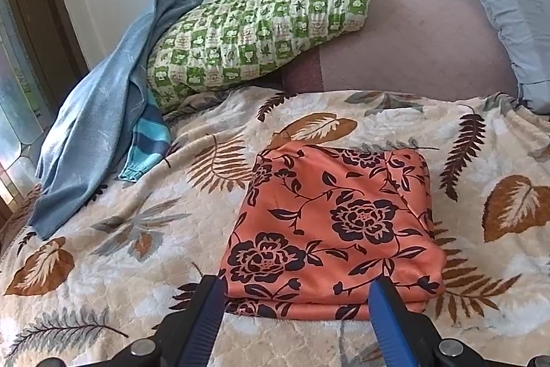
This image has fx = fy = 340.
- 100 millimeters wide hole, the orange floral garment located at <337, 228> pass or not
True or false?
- false
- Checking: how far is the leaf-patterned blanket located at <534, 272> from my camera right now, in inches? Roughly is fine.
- roughly 12 inches
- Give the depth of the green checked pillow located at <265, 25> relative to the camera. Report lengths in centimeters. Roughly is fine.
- roughly 62 centimeters
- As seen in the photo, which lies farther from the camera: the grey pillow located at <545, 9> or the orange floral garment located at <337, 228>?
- the grey pillow
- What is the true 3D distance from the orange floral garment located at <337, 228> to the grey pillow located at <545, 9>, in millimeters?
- roughly 629 millimeters
